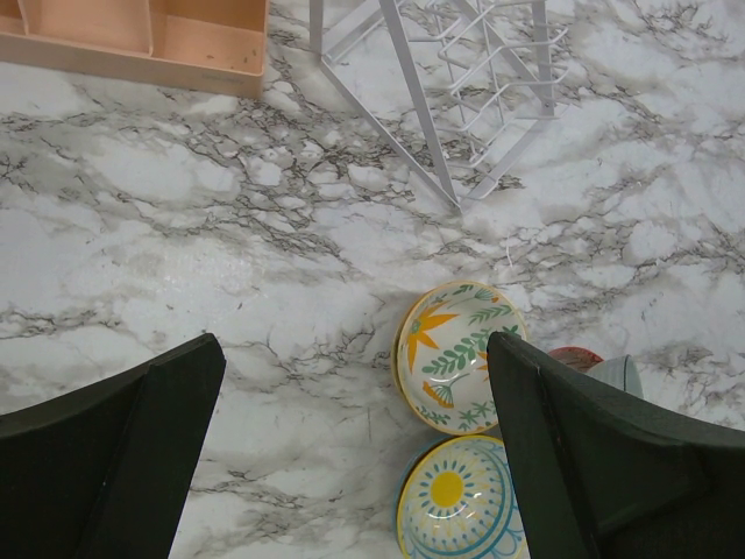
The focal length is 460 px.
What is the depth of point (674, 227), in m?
0.525
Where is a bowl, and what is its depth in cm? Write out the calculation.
Pixel: (438, 366)
Endpoints: (431, 425), (480, 283)
Size in the image = sqrt((480 - 431)^2 + (425 - 283)^2) = 150 px
True size ≈ 12.1 cm
Distance from the camera = focal length * true size / size in the image = 460 * 12.1 / 150 = 37.1 cm
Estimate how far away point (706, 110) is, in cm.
54.8
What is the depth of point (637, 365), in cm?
50.0
